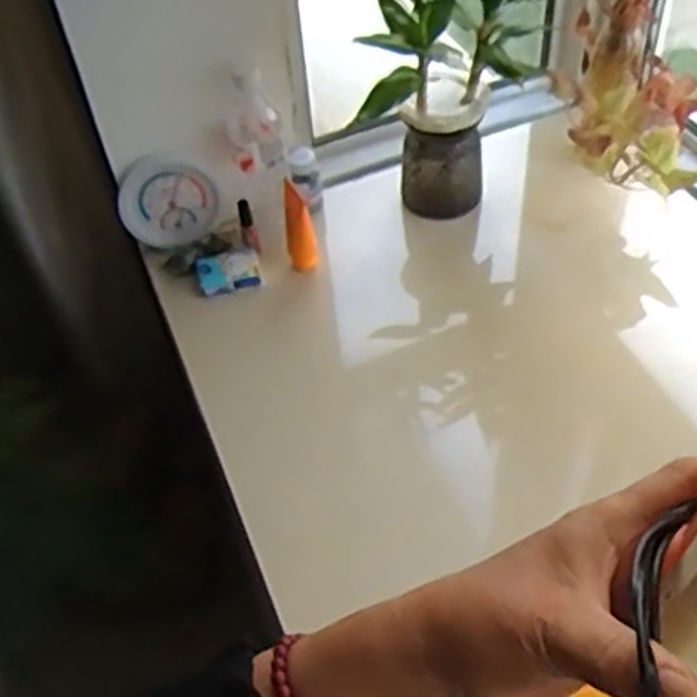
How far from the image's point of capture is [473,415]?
1407 mm

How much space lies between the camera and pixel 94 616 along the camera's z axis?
50.91 inches

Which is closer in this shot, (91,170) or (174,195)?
(174,195)

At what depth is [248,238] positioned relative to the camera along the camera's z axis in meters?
1.098

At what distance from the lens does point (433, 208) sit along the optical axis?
44.56 inches

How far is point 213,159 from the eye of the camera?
104.1 centimetres

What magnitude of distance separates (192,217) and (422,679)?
856 millimetres

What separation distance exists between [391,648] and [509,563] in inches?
2.18

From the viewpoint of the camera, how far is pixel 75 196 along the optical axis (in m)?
1.286

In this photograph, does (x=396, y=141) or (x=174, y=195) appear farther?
(x=396, y=141)

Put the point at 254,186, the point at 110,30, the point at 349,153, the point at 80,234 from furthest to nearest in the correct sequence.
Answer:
the point at 80,234 > the point at 349,153 > the point at 254,186 > the point at 110,30

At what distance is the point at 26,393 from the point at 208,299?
0.817ft

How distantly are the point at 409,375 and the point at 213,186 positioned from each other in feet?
1.655

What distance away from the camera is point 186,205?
1.088 m

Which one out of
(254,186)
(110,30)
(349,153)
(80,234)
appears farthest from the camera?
(80,234)

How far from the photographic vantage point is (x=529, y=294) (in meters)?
1.384

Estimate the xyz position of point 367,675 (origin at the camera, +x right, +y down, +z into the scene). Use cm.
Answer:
(0.7, 12.7, 33.7)

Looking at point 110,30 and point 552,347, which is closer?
point 110,30

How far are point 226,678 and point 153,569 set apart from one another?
980 mm

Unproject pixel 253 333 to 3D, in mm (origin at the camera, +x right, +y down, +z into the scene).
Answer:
(-114, -18, 1038)

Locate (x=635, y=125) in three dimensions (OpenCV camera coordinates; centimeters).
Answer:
(32.5, -25.2, 98.4)

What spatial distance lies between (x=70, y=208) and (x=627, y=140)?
0.795m

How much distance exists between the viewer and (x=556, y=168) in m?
1.289
